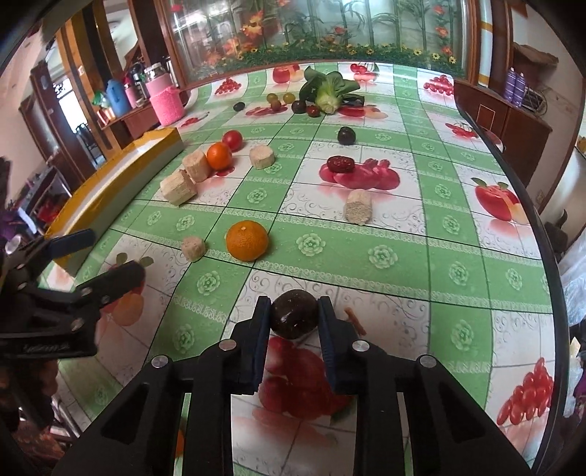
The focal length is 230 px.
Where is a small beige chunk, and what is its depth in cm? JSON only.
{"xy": [193, 248], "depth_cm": 17.6}
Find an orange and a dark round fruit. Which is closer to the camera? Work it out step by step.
Orange: at (246, 241), depth ≈ 15.9 cm
Dark round fruit: at (294, 318), depth ≈ 10.7 cm
Comparison: 10.7 < 15.9
Closer to the camera: dark round fruit
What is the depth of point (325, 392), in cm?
11.1
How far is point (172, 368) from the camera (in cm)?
6.3
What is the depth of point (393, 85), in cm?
38.5
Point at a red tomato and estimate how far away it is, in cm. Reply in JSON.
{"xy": [233, 140], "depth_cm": 27.7}
